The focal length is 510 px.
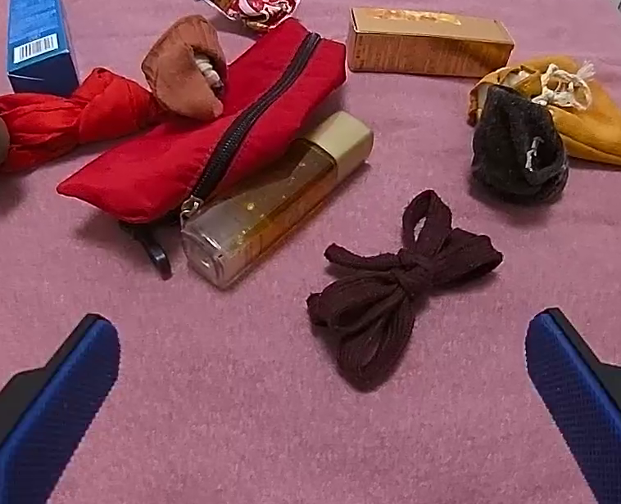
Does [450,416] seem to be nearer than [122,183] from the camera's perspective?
Yes

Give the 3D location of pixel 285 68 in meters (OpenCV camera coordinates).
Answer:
(-0.015, -0.109, 0.285)

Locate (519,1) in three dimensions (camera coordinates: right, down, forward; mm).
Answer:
(227, -264, 458)

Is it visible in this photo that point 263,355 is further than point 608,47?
No

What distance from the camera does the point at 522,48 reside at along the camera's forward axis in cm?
39.6

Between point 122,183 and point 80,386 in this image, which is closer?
point 80,386

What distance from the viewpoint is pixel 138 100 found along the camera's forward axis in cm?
28.2

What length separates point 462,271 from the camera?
231 mm

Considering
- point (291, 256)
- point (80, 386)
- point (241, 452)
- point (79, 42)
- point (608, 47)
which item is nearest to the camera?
point (80, 386)

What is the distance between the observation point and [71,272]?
23.7cm

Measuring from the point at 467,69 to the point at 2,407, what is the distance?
0.368 metres

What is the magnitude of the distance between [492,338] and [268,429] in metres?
0.112

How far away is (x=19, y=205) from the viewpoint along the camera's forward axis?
259 millimetres

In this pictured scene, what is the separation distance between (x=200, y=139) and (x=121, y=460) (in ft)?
0.500

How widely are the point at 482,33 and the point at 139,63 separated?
0.865 feet

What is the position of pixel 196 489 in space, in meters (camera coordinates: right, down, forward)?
(-0.045, 0.096, 0.182)

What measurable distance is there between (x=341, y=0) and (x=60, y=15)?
0.827 feet

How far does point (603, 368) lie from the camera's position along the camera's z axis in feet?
0.276

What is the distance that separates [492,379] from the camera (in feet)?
0.706

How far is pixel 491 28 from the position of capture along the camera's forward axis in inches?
13.49

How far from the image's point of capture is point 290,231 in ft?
0.850

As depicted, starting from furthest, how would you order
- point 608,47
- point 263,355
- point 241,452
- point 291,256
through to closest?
point 608,47
point 291,256
point 263,355
point 241,452

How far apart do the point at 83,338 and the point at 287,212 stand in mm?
158
